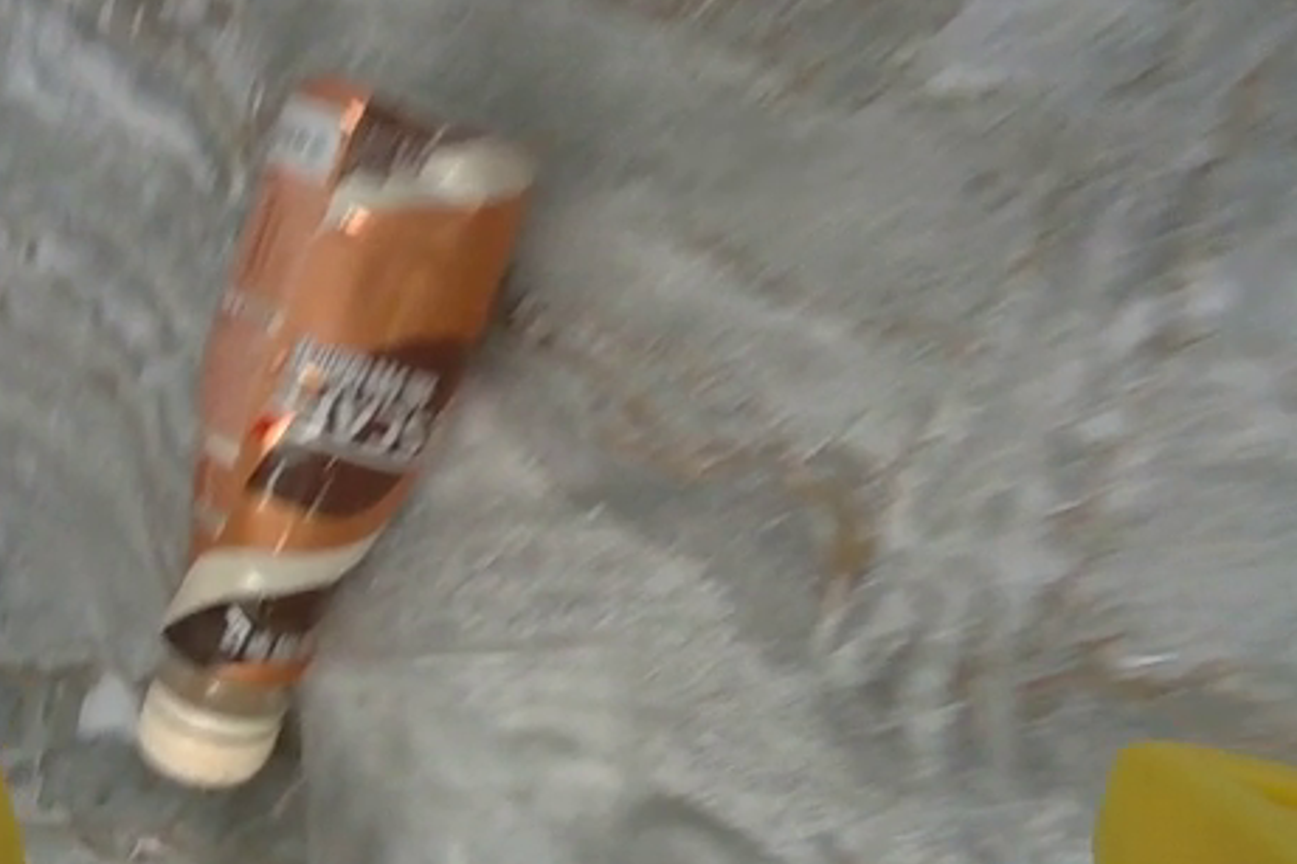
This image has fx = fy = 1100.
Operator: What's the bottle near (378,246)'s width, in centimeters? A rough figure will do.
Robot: 5 centimeters
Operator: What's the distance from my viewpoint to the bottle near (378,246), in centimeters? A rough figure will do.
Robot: 23 centimeters
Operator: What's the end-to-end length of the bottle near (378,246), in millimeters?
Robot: 160 millimeters
